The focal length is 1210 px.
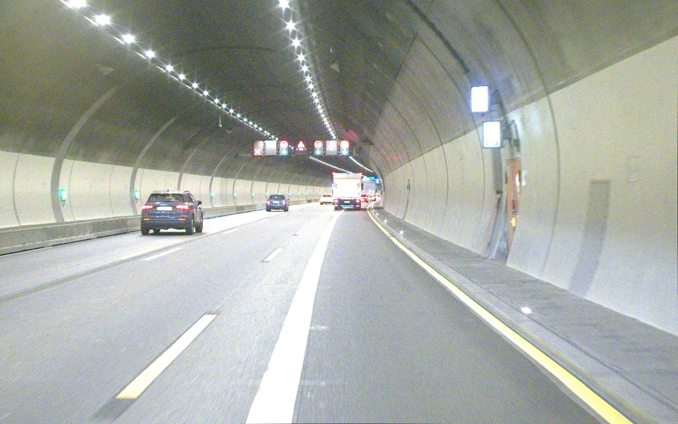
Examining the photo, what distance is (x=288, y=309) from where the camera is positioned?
15701 mm

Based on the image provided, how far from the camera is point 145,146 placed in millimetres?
72381

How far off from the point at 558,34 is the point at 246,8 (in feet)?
90.3

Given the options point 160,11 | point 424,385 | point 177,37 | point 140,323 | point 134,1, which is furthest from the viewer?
point 177,37

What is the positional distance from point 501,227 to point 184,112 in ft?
162

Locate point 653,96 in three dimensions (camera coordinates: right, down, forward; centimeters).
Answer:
(363, -127, 1388)

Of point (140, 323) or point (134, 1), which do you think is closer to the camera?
point (140, 323)

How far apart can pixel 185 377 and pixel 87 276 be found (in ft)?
33.6

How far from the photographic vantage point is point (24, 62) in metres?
41.3

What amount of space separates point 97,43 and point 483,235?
20766 millimetres

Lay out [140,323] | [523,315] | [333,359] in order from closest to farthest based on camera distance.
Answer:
1. [333,359]
2. [140,323]
3. [523,315]

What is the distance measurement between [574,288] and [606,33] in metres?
4.01

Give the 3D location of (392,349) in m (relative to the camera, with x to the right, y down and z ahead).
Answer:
(0.56, 1.40, 12.09)

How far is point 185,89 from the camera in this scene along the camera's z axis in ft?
218

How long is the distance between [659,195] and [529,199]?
32.0 ft

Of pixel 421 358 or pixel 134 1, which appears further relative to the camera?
pixel 134 1

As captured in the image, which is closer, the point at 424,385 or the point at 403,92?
the point at 424,385

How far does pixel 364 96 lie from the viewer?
62341 mm

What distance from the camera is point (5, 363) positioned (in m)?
9.93

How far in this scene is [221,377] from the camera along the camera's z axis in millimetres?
9678

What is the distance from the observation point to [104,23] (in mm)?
42643

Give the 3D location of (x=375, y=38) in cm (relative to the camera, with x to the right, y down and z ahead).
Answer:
(122, -524, 3772)

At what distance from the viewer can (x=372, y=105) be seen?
207 feet
